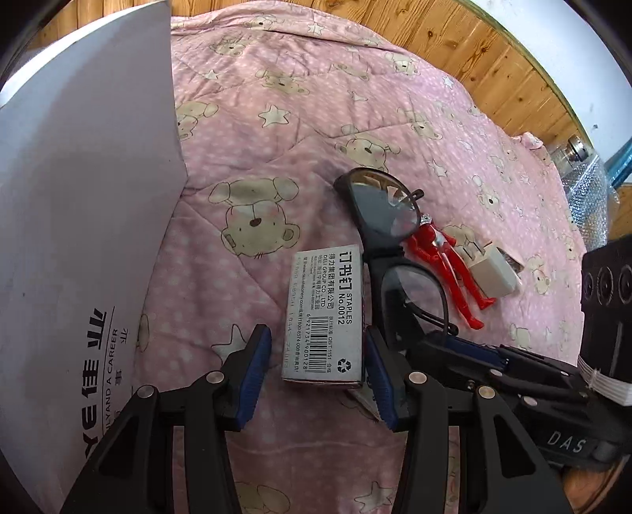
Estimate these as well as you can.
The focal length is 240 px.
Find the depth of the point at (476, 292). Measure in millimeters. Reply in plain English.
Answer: From the lens, the point at (476, 292) is about 166 mm away.
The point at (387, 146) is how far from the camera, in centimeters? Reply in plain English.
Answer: From the lens, the point at (387, 146) is about 20.7 cm away.
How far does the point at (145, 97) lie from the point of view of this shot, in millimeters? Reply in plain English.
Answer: Relative to the camera, the point at (145, 97) sits at a depth of 61 mm.
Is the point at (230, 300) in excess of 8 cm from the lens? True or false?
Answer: true
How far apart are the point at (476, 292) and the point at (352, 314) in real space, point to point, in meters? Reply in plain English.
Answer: The point at (476, 292) and the point at (352, 314) sit about 0.128 m from each other.
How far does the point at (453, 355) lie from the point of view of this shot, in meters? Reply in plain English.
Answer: The point at (453, 355) has a depth from the camera of 0.100 m.
